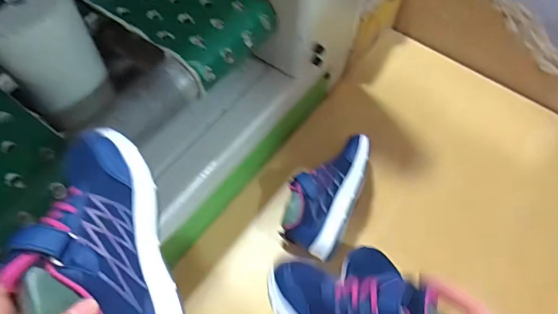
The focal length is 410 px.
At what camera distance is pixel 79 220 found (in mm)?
276

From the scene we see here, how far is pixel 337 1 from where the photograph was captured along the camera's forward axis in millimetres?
533

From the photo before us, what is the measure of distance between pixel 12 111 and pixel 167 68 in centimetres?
15.4

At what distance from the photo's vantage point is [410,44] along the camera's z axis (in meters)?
0.786

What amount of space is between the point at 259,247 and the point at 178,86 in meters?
0.256

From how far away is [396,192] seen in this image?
2.111 ft

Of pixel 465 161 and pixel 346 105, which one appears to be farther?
pixel 346 105

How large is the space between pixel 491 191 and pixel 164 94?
495 millimetres

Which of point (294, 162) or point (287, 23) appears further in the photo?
point (294, 162)

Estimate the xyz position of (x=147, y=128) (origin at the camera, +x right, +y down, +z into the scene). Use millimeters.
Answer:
(-139, -30, 435)

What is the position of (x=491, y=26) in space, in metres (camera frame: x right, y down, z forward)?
(0.345, -0.211, 0.677)

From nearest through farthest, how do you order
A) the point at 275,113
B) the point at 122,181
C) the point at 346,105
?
the point at 122,181, the point at 275,113, the point at 346,105

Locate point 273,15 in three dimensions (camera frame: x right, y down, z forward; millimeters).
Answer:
(-7, -171, 498)

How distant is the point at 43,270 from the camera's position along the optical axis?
0.828 feet

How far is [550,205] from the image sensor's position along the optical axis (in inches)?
24.02

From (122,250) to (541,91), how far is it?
2.244ft

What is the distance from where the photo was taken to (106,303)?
25.2 centimetres

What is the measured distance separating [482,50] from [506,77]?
0.059m

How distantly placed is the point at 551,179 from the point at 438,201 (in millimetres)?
165

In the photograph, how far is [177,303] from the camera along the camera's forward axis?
0.278 m

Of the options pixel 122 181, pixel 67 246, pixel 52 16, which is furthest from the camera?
pixel 52 16

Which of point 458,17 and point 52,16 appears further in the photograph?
point 458,17

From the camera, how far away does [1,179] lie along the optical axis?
364mm
